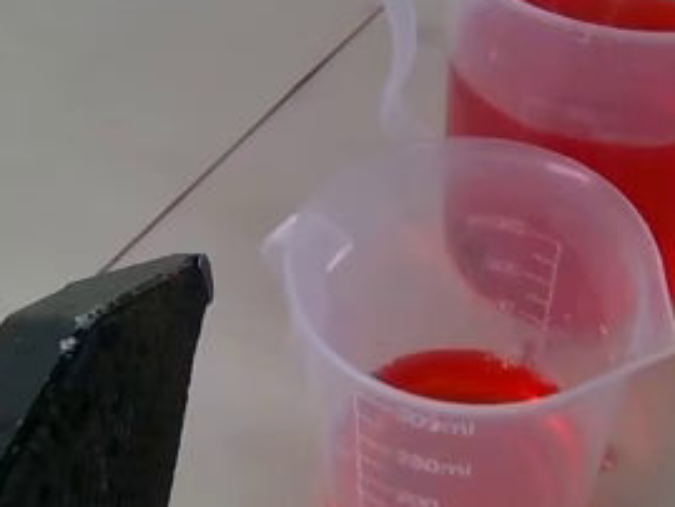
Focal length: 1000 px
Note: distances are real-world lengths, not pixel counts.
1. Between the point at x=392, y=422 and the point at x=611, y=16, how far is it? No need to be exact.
Approximately 0.17 m.
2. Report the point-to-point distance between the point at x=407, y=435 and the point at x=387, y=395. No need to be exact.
About 0.01 m, straight-line.
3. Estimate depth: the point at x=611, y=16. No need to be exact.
About 0.30 m.
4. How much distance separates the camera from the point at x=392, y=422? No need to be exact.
Close to 0.19 m.
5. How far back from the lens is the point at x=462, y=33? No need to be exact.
Somewhere near 0.26 m.
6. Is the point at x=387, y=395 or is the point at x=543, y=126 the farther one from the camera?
The point at x=543, y=126.
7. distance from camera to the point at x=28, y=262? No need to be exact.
It's 0.31 m away.
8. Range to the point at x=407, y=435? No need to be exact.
I'd say 0.19 m.
